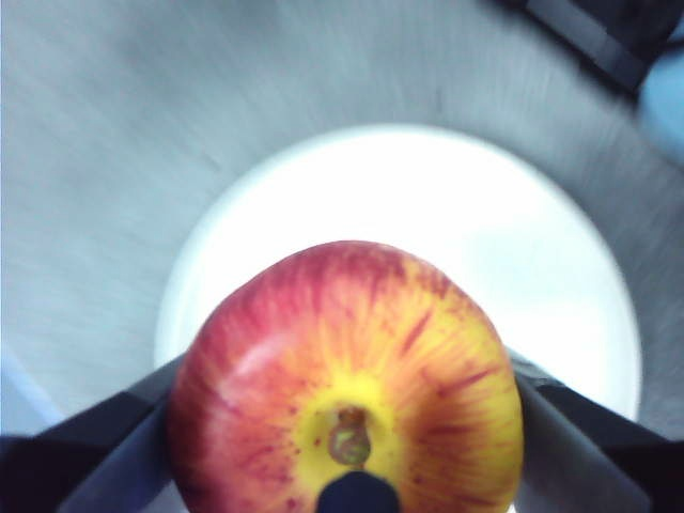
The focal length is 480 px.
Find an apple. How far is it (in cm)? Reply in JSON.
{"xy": [350, 360], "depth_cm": 8.3}
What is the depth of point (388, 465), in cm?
8.5
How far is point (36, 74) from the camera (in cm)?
27.2
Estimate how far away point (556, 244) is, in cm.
20.6
